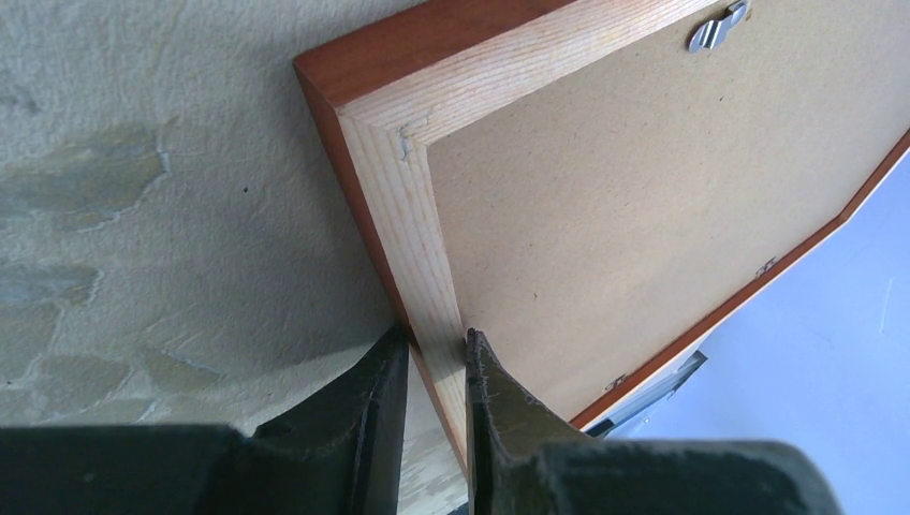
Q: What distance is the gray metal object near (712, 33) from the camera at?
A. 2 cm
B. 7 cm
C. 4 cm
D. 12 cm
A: D. 12 cm
